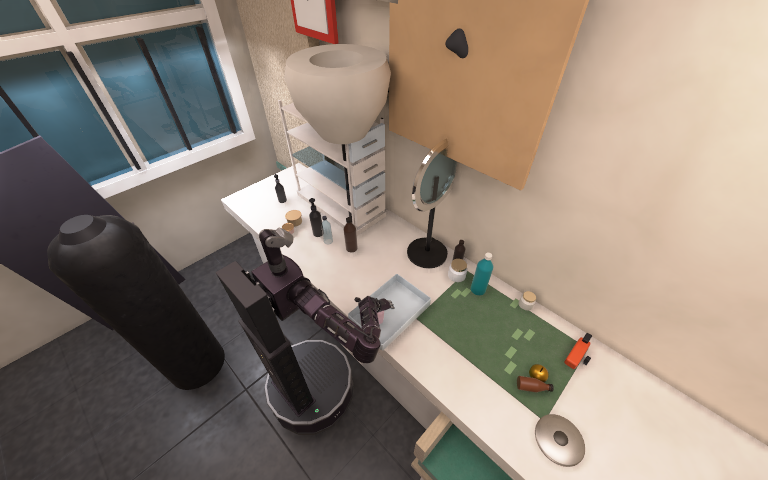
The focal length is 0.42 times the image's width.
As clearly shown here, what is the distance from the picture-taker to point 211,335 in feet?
7.372

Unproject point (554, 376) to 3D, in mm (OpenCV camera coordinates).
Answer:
(748, 599, 1489)

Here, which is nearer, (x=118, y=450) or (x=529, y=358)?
(x=529, y=358)

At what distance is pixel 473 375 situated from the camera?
1.501 m

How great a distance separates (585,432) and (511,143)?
1.171 meters

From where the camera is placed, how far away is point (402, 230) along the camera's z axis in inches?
85.43

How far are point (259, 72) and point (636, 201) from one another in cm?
244.0

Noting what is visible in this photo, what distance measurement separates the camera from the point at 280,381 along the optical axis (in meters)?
1.615

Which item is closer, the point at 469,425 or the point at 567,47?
the point at 567,47

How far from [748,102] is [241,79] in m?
2.764

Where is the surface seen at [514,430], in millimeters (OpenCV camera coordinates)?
(517, 755, 1343)

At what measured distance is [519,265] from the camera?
5.678ft

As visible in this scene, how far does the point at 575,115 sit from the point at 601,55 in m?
0.194

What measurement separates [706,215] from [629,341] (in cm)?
68.3

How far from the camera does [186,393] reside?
7.333ft

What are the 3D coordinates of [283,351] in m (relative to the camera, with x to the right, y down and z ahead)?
(-0.438, 0.486, 1.478)

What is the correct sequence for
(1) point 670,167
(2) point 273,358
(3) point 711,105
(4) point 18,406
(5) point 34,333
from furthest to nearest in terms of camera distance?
1. (5) point 34,333
2. (4) point 18,406
3. (2) point 273,358
4. (1) point 670,167
5. (3) point 711,105

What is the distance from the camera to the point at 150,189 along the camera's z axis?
97.82 inches

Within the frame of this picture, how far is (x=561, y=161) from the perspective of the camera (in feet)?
4.290

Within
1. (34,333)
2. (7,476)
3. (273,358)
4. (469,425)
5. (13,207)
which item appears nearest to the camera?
(469,425)

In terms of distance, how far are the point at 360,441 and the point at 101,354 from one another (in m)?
1.966

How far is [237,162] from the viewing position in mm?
2871

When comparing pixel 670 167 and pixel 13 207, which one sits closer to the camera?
pixel 670 167
